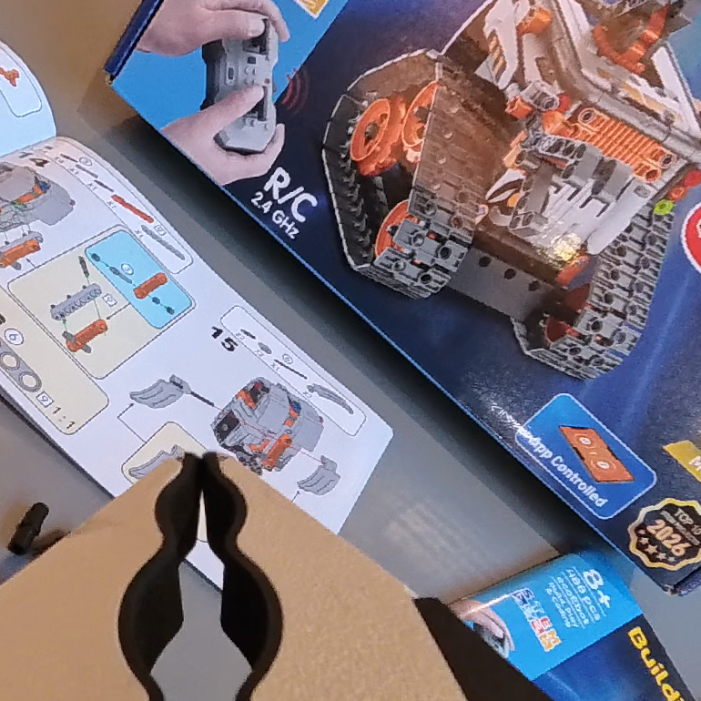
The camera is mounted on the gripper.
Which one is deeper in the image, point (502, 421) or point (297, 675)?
point (502, 421)

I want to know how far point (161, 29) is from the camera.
31.7cm

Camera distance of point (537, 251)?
31.2cm

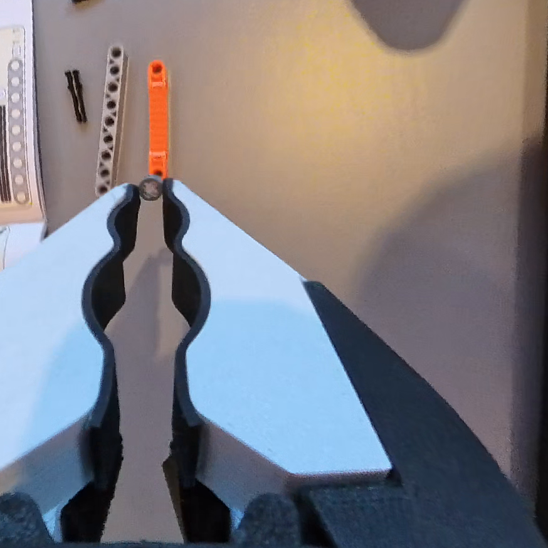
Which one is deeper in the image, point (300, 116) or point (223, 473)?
point (300, 116)

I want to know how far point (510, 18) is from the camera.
23.0cm

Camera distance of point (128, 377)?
24.1cm

